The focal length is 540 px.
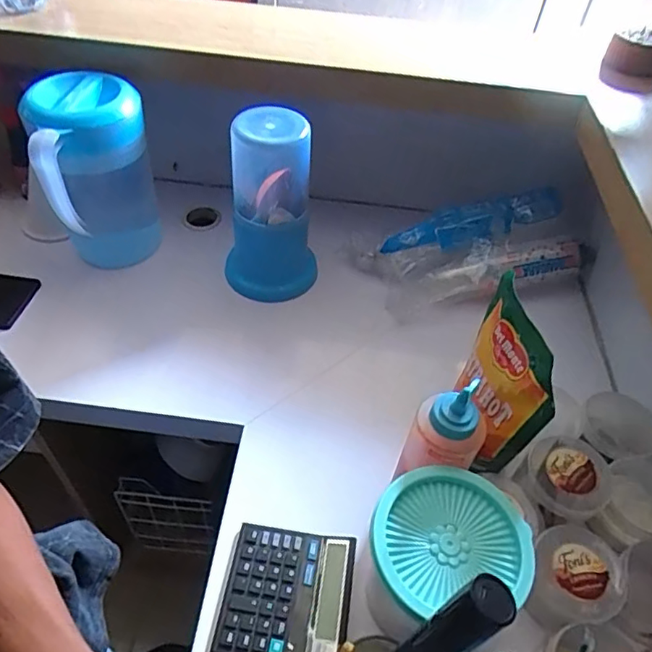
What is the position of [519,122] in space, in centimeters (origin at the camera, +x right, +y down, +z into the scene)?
(27.5, -28.9, 76.4)

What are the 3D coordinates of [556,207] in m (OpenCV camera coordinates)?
(0.392, -0.202, 0.917)

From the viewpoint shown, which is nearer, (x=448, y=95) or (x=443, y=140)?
(x=448, y=95)

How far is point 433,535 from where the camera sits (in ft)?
1.576

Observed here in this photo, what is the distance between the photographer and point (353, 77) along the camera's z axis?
0.751 m

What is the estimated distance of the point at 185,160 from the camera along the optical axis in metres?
0.953

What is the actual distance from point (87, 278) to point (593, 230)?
90.5 centimetres

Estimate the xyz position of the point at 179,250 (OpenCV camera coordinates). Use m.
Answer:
(-0.273, -0.141, 1.000)

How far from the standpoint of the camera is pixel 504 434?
56.4cm

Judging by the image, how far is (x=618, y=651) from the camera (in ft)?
1.827

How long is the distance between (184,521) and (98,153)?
765 mm

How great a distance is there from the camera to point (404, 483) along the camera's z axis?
495 mm

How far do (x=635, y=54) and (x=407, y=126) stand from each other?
1.146ft

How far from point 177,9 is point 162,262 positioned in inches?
16.71

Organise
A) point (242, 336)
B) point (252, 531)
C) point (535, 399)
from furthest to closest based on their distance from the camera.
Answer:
point (242, 336) > point (252, 531) > point (535, 399)

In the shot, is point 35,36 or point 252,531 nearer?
point 252,531

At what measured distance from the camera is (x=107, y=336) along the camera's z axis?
1018 mm

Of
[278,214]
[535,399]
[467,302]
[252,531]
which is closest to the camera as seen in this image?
[535,399]

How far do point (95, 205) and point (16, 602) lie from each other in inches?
26.04

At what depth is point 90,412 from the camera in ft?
2.353

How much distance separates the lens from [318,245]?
0.946m

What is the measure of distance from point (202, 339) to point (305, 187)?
394 millimetres

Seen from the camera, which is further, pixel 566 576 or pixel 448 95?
pixel 448 95
